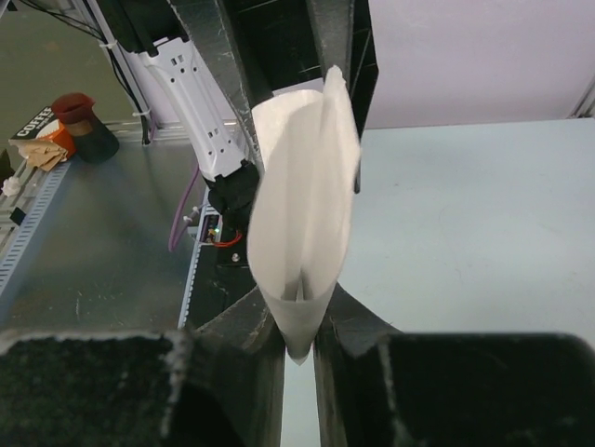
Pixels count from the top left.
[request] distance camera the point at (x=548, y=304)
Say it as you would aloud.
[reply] fifty-six centimetres
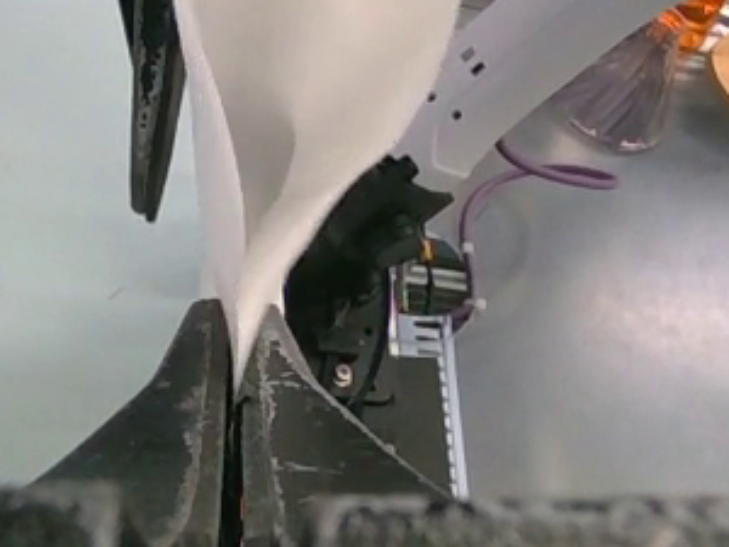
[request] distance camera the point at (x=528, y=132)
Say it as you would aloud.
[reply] eighty-one centimetres
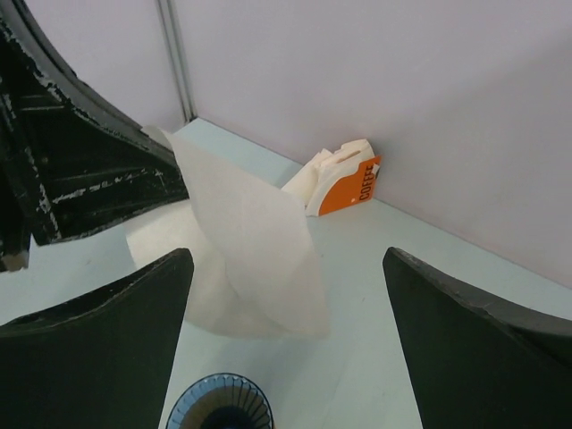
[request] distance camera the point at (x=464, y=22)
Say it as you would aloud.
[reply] forty-nine centimetres
